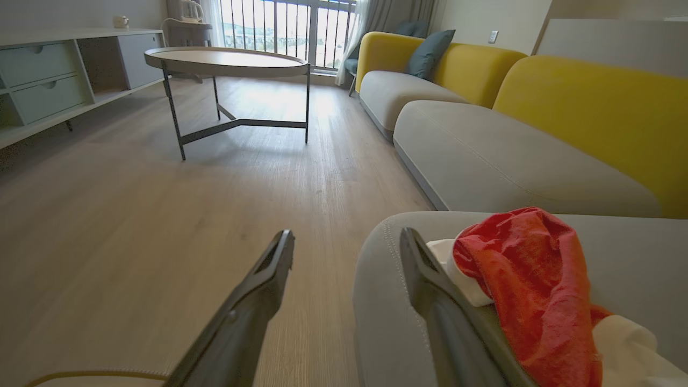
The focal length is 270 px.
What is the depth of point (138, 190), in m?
1.111
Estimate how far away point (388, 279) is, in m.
0.418
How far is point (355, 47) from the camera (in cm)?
334.3
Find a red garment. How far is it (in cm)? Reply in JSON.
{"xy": [517, 251], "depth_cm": 32.0}
